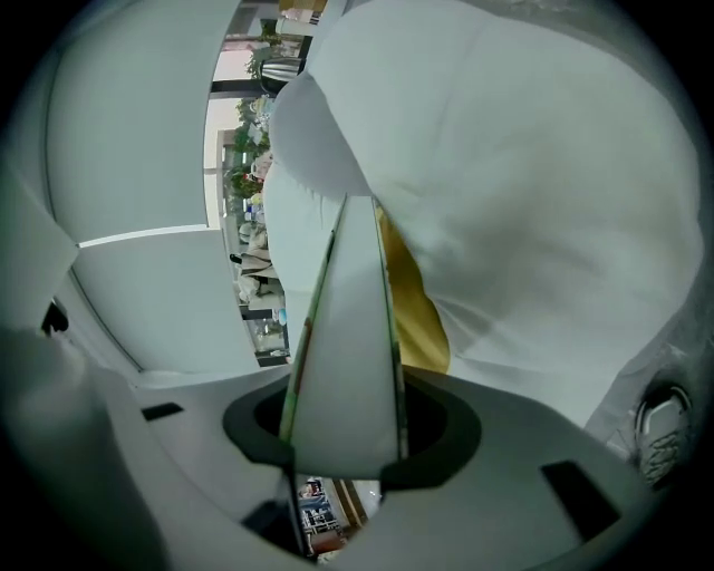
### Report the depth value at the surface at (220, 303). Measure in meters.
1.137 m

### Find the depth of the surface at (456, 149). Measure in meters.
0.076 m

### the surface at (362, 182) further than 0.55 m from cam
Nope

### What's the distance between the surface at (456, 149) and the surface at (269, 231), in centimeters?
60.7 cm

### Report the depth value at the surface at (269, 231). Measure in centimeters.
55.0 cm

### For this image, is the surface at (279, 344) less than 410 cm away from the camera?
Yep

